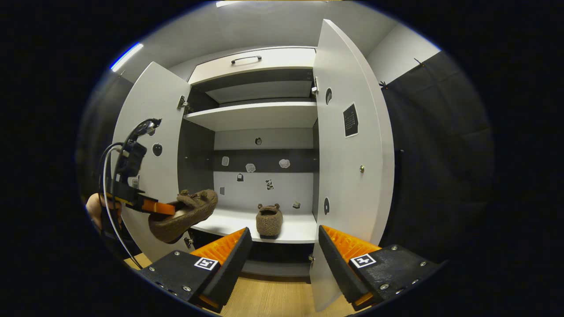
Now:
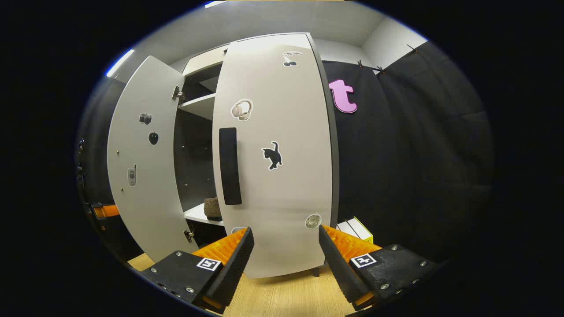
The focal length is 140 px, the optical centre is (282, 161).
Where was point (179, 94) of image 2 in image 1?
[185, 104]
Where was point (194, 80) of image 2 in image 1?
[200, 89]
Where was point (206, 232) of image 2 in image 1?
[205, 239]
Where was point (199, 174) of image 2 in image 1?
[201, 184]
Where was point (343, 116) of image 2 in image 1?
hidden
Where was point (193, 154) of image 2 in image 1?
[196, 165]
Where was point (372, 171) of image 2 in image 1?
hidden
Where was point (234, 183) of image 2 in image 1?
moved
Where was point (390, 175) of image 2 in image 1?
hidden
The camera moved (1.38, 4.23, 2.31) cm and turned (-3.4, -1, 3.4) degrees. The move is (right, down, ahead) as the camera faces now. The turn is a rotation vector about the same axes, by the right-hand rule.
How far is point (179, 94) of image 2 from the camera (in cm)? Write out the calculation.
Same point in image 1: (185, 104)
Lens distortion: too large to triangulate
Depth ≈ 36.5 cm
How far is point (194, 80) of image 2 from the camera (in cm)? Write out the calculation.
Same point in image 1: (200, 89)
Lens distortion: too large to triangulate
Depth ≈ 43.4 cm
